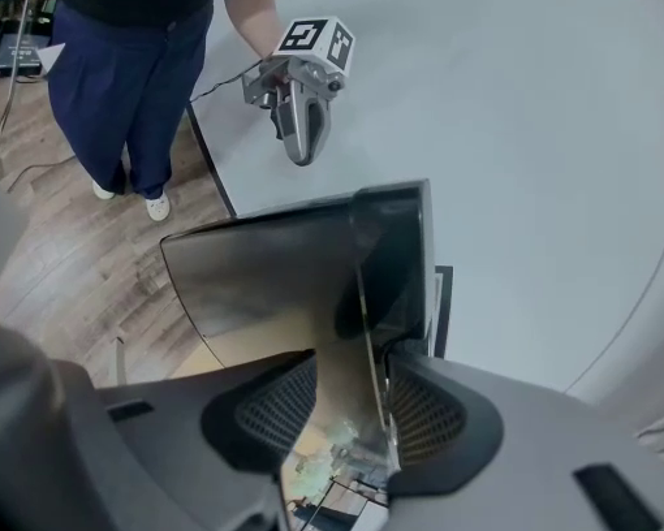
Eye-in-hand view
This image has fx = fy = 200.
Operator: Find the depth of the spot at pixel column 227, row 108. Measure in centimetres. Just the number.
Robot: 71.0
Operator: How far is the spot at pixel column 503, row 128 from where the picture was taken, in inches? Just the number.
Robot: 13.6
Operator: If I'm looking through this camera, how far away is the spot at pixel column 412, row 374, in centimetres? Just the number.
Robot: 7.6
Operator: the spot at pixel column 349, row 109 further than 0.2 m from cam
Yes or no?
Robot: Yes.
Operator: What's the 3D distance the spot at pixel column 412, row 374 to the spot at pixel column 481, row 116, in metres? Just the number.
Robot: 0.645
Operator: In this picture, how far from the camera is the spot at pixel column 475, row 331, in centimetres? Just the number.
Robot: 81.5
